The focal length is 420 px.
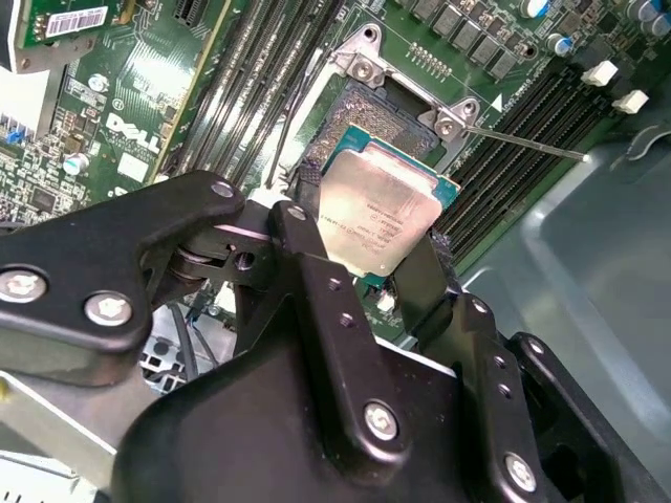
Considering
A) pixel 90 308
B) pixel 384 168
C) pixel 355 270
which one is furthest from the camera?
pixel 355 270

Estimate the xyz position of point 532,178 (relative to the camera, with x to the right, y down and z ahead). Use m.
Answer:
(0.097, -0.035, 0.203)

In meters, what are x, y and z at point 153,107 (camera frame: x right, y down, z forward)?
(-0.084, -0.067, 0.194)

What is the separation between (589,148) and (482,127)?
5.5cm

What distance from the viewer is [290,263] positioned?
0.301 ft

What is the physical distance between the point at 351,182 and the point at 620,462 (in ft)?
0.334

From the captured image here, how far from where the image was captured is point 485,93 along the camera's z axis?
0.611ft

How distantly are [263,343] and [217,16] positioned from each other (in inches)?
6.00

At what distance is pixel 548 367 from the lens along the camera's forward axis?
0.107 metres

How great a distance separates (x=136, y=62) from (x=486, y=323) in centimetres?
17.9

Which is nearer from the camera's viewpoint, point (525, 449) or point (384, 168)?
point (525, 449)

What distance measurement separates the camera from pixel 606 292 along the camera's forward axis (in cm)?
16.2

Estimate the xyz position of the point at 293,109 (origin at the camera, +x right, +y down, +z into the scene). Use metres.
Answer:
(-0.019, -0.064, 0.191)

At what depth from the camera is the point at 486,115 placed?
0.192 metres

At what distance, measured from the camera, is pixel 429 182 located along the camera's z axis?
0.145 metres

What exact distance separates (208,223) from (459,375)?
67 mm

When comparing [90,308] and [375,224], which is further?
[375,224]

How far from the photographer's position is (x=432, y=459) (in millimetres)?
69

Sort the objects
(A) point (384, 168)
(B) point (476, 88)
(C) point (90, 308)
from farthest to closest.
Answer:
(B) point (476, 88), (A) point (384, 168), (C) point (90, 308)

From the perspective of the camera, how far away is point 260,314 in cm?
9.8

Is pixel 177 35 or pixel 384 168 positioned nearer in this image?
pixel 384 168

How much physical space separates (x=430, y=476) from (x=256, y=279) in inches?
2.47

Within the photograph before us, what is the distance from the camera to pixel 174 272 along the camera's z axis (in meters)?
0.100
